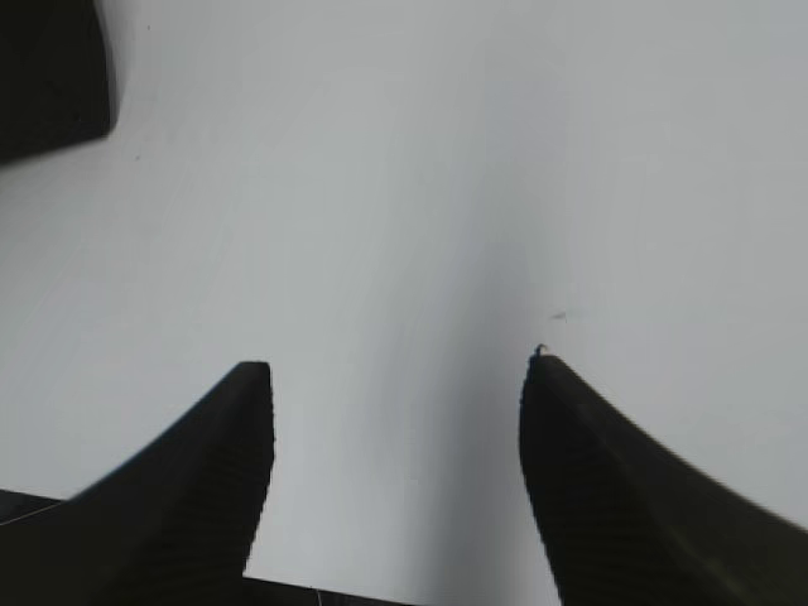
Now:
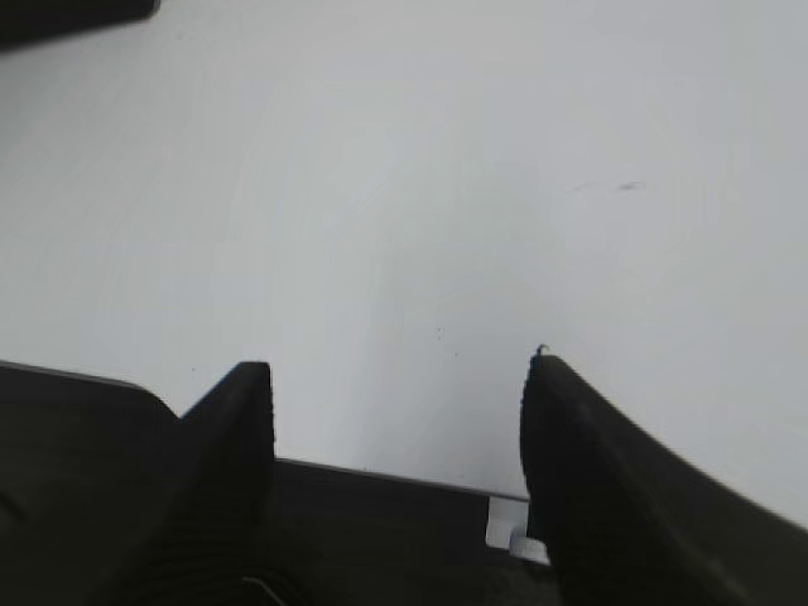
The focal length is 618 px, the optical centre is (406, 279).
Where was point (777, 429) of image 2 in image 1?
hidden
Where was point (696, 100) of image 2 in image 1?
[637, 215]
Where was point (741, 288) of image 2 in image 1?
[653, 414]
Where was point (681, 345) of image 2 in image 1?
hidden
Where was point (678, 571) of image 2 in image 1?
on the gripper
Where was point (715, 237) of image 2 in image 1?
[636, 364]
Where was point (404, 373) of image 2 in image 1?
[349, 495]
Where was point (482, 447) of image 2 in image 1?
[413, 563]
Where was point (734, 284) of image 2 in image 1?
[647, 411]
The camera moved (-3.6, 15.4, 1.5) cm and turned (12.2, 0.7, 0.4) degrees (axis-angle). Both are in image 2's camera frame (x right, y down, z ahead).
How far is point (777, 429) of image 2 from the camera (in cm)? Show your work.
Same point in image 1: hidden, so can't triangulate
Estimated depth ≈ 31.0 cm
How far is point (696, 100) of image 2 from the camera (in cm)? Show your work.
Same point in image 1: (637, 215)
Lens distortion: small
Corrected for the turn = (637, 215) rotated by (-12.2, -0.7, -0.4) degrees = (629, 345)
Disparity in y = 345 - 100 = 245 px
Pixels from centre = 345 - 279 = 66 px
Depth = (focal length × move down - pixels from centre × move ahead) / disparity = (618 × 15.4 - 66 × 1.5) / 245 = (9517.2 - 99) / 245 = 9418.2 / 245 = 38.4 cm
